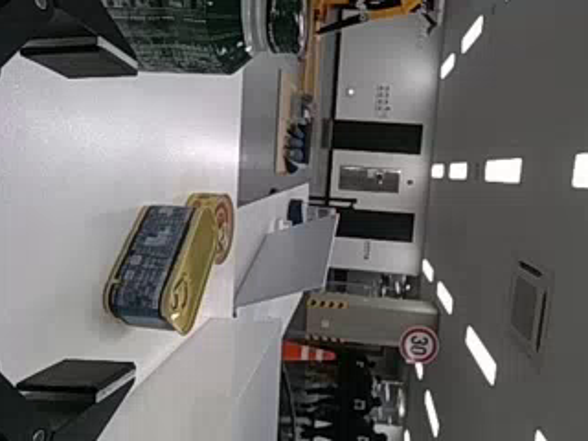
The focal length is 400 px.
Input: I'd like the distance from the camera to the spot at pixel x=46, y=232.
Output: 22.2 cm
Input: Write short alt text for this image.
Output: A dark-labelled tin with a gold pull-tab lid sits on a white table between black gripper fingers.
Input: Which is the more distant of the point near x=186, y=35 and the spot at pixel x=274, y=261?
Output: the spot at pixel x=274, y=261
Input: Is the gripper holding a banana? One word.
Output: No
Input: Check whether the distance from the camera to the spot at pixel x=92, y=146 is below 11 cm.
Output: nope
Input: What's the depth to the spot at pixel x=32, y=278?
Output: 21.5 cm
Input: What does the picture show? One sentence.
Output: A sideways view from a gripper shows a gold-edged tin and a round gold-rimmed item on a white table, with a large indoor space behind them.
